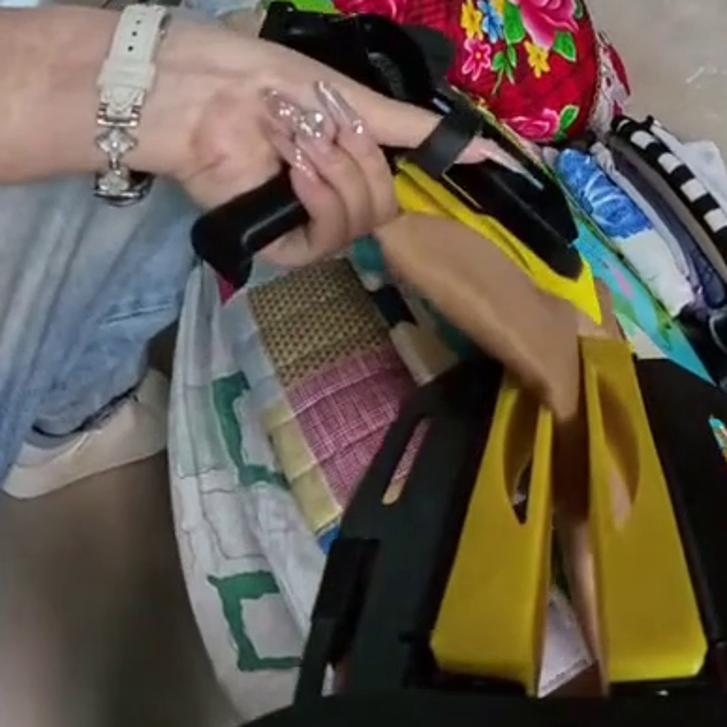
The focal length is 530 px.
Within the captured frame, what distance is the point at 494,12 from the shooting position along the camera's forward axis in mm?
1022

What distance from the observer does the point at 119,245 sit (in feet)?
1.511

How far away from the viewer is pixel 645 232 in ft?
3.322

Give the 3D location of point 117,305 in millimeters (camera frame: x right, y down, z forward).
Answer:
(-270, -58, 565)

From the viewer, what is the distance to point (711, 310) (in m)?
0.956

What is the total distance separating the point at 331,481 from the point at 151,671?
0.703 meters

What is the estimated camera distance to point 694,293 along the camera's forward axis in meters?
0.975

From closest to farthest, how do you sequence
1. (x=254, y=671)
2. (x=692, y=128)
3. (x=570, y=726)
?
(x=570, y=726), (x=254, y=671), (x=692, y=128)

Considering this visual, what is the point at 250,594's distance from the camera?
583 millimetres

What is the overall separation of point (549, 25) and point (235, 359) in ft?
4.080

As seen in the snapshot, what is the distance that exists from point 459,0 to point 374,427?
0.979 metres

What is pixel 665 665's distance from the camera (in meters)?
0.052

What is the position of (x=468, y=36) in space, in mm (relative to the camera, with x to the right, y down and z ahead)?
(172, -680, 970)

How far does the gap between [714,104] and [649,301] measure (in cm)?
88.1

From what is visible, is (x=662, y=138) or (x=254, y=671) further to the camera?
(x=662, y=138)

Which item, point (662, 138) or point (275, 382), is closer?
point (275, 382)

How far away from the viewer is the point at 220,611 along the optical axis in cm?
58.1

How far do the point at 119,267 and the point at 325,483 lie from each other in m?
0.293

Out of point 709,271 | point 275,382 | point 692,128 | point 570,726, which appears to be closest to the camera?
point 570,726

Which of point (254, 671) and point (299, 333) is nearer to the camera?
point (299, 333)

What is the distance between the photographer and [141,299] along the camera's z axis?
0.588m

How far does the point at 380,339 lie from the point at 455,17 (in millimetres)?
877

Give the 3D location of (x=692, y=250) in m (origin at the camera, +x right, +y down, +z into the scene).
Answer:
(0.696, -0.252, 0.964)
